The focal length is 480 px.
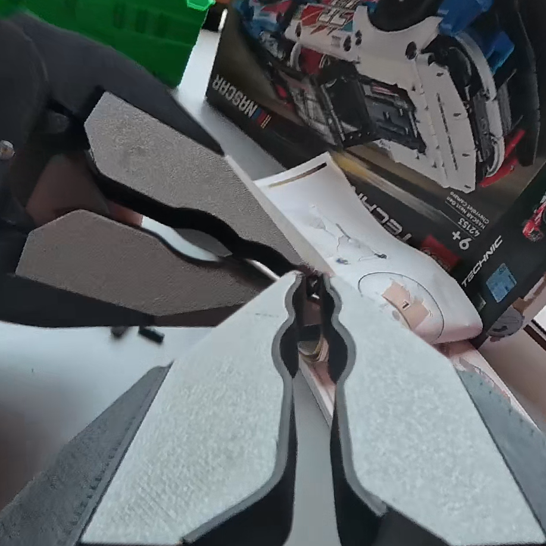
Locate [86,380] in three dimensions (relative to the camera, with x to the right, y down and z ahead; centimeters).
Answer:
(-10.0, 6.1, 26.7)

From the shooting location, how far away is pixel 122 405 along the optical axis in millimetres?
88

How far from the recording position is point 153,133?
159mm

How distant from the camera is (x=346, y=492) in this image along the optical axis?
0.232 ft

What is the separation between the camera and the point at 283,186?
508 millimetres

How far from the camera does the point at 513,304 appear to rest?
0.39 metres

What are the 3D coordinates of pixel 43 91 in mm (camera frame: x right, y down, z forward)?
(-65, -51, 153)

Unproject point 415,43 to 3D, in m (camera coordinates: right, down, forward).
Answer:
(0.131, -0.200, 0.441)

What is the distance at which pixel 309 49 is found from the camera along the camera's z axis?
517mm

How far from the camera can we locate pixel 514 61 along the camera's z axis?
0.39m

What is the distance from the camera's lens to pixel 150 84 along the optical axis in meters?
0.16

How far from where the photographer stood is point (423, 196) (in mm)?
465
